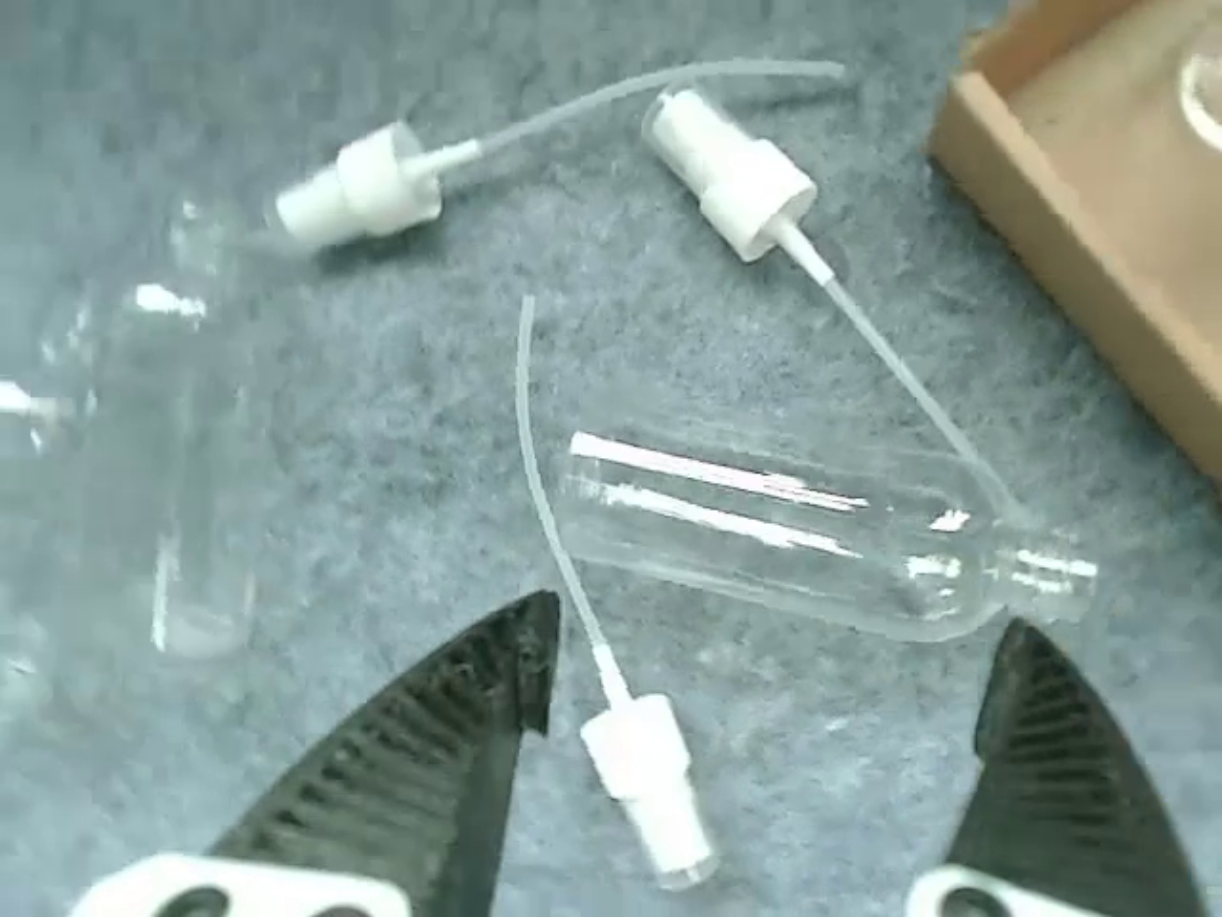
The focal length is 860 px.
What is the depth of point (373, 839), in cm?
8.3
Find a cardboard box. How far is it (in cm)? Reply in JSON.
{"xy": [1062, 132], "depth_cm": 19.8}
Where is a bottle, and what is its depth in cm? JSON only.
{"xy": [888, 543], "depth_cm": 20.7}
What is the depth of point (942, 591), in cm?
20.5
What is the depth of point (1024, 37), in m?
0.172
